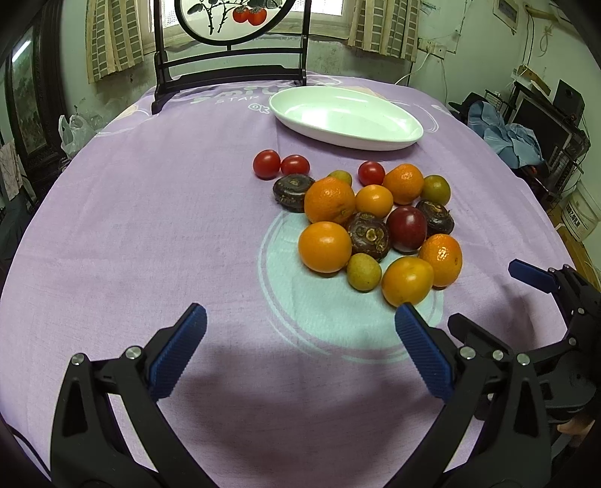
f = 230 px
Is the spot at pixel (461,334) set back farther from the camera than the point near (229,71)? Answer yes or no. No
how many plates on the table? Just one
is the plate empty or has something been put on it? The plate is empty.
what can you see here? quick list A pile of mixed fruit including oranges and small tomatoes, an oval plate, a purple tablecloth, dark gripper arms with blue pads, and curtains at the back.
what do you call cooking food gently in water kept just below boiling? Simmering
